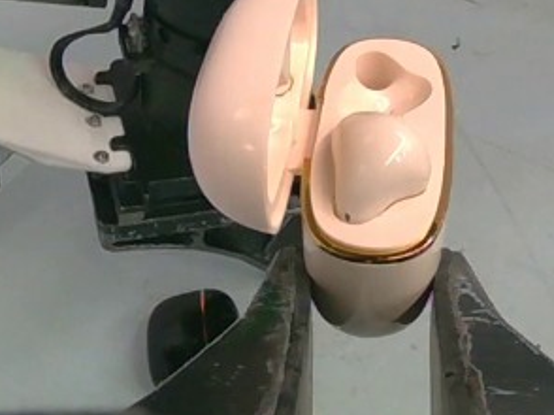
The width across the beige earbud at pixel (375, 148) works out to 14 mm.
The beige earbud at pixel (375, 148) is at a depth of 117 mm.
